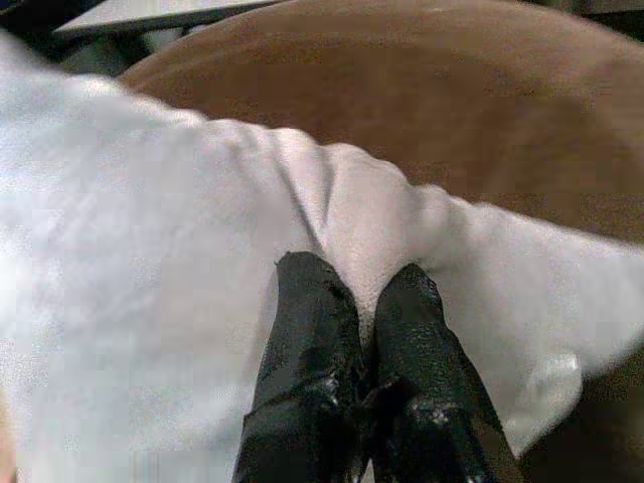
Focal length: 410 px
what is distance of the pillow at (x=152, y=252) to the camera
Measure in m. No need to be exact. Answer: 0.10
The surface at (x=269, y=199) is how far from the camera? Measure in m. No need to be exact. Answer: 0.11
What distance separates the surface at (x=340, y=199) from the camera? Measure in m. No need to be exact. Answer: 0.11
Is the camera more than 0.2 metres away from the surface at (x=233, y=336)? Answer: No.
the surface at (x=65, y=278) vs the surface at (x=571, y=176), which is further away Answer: surface at (x=571, y=176)
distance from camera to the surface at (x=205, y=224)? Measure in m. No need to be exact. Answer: 0.11
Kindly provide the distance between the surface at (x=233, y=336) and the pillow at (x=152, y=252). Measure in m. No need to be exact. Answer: 0.03
